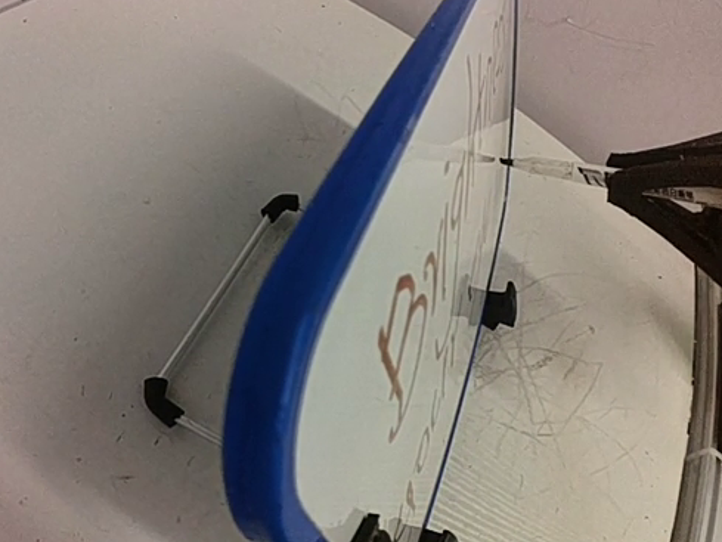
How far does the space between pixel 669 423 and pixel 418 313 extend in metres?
0.375

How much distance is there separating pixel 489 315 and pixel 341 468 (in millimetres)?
266

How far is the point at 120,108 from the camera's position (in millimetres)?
317

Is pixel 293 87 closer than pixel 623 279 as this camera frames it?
Yes

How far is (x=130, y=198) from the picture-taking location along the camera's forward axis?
28.1 cm

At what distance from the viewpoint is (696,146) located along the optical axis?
194 mm

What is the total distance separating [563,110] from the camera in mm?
520

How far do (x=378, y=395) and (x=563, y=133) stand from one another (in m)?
0.547

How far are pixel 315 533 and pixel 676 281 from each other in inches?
21.30

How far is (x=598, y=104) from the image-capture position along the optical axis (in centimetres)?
49.5

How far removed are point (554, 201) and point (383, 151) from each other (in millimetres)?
433

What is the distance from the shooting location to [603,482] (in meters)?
0.295

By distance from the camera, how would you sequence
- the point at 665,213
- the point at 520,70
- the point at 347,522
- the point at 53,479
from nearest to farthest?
the point at 347,522
the point at 53,479
the point at 665,213
the point at 520,70

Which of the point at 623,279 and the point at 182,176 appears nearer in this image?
the point at 182,176

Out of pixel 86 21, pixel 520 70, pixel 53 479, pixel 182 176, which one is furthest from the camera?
pixel 520 70

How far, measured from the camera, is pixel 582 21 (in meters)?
0.455

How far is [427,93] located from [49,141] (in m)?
0.307

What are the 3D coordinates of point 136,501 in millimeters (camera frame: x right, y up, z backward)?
(-101, -103, -194)

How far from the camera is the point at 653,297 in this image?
0.432 m

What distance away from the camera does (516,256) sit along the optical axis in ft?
1.250

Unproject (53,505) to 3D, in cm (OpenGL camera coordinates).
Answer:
(-13.6, -10.3, -17.7)

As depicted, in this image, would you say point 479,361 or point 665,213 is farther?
point 479,361

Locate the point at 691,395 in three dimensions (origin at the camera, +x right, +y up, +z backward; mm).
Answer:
(304, -109, -383)
